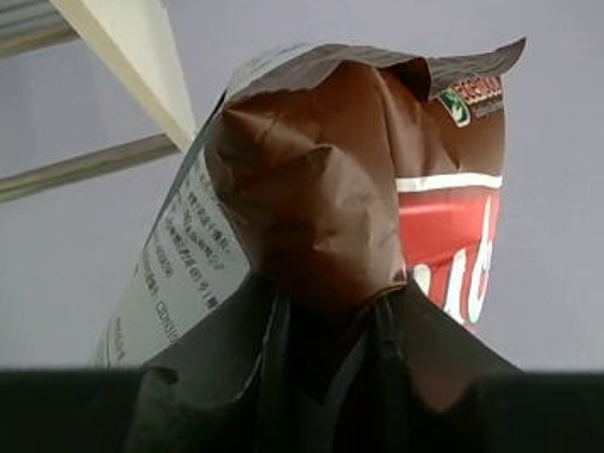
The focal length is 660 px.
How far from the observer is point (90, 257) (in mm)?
849

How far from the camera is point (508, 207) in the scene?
80.9 cm

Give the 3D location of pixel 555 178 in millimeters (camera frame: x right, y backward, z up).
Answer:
(319, -809, 60)

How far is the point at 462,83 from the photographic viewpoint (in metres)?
0.145

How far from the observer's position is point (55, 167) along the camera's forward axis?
2.286 ft

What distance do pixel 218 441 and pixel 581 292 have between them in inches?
31.77

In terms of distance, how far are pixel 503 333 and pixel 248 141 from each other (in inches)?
29.20

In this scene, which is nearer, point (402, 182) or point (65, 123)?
point (402, 182)

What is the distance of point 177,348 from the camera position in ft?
0.297

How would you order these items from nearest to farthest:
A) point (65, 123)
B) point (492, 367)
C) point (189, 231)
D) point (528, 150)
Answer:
point (492, 367)
point (189, 231)
point (528, 150)
point (65, 123)

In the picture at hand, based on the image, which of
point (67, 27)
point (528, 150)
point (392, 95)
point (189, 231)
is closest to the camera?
point (392, 95)

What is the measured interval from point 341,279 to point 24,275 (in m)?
0.823

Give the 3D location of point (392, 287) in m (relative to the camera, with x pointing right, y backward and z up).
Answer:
(0.015, -0.111, -0.010)

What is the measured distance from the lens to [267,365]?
8.5 centimetres

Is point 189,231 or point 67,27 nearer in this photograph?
point 189,231

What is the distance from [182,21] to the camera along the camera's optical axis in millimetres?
891

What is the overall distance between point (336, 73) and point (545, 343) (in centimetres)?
74.2

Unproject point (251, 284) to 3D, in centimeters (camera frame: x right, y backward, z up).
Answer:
(-0.8, -11.6, -1.0)

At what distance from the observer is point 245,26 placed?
2.908ft

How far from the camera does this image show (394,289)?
11.1 centimetres

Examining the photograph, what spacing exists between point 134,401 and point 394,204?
7.8 centimetres

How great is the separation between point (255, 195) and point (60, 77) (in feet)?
2.867

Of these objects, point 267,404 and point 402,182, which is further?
point 402,182
